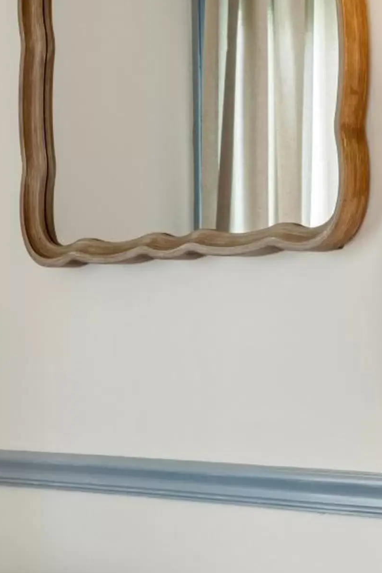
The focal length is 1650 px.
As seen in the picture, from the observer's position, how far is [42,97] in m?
3.63

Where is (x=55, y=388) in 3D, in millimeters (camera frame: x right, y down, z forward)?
(-297, 223, 3610)

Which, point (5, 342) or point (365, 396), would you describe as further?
point (5, 342)

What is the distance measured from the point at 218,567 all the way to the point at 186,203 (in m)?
0.71

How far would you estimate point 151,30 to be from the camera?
3361 millimetres

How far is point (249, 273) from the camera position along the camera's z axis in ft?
10.3

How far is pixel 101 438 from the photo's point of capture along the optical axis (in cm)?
348

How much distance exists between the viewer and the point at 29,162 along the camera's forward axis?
3.63 metres

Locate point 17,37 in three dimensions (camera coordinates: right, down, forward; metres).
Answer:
(-0.40, -0.57, 3.78)

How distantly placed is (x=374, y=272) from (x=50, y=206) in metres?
0.94

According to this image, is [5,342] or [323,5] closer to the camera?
[323,5]

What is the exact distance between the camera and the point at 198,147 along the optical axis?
3230 millimetres

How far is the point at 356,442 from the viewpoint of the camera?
2928 millimetres

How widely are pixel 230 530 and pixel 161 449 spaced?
0.84 ft

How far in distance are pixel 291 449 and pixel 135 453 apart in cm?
46

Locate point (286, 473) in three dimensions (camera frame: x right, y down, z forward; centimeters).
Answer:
(17, 34, 303)

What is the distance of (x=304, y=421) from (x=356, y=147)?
0.51 metres

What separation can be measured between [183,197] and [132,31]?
394 mm

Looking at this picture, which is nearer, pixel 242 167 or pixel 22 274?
pixel 242 167

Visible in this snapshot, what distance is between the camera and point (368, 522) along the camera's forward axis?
9.50 feet

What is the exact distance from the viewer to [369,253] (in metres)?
2.93
